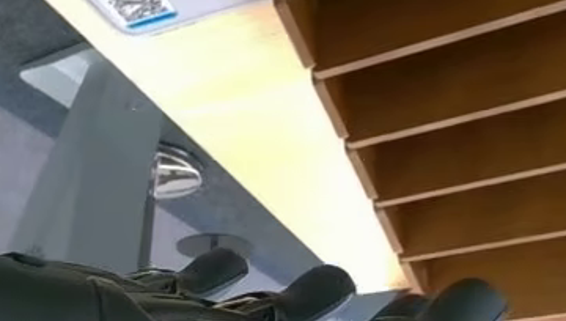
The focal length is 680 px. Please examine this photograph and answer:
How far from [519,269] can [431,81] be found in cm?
7.9

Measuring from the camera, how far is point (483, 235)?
0.673ft

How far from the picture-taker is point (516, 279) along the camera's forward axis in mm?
221

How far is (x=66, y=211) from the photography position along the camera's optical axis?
1.309 metres

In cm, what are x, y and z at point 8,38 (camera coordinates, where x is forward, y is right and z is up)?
(146.2, -59.0, 26.3)

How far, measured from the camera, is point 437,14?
0.164 metres

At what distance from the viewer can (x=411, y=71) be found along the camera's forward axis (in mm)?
188

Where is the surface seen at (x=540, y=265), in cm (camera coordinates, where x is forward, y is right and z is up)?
(22.0, 8.4, -3.4)

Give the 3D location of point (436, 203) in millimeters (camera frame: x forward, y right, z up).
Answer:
(218, 50, -14)

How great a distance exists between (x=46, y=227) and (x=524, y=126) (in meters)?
1.246

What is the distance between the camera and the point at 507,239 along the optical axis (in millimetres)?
201

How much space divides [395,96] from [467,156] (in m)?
0.028

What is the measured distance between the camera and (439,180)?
0.635 feet

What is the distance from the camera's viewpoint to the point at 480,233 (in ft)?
0.675

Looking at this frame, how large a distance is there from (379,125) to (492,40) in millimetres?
38

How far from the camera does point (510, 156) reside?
187 millimetres
